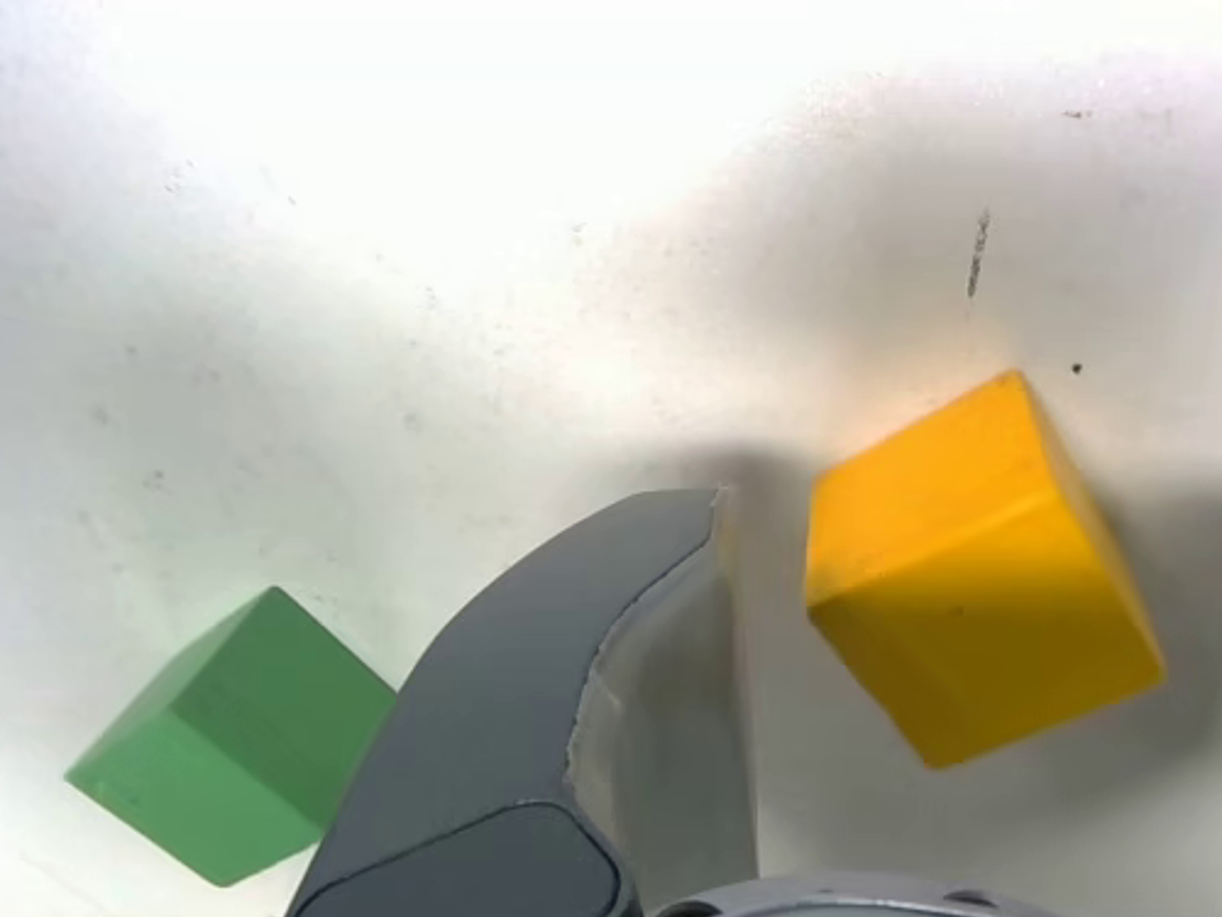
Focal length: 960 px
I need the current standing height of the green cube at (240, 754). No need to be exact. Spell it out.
four centimetres

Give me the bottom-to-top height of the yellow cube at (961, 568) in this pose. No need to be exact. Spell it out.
four centimetres

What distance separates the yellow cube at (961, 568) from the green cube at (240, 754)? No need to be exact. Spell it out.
fourteen centimetres

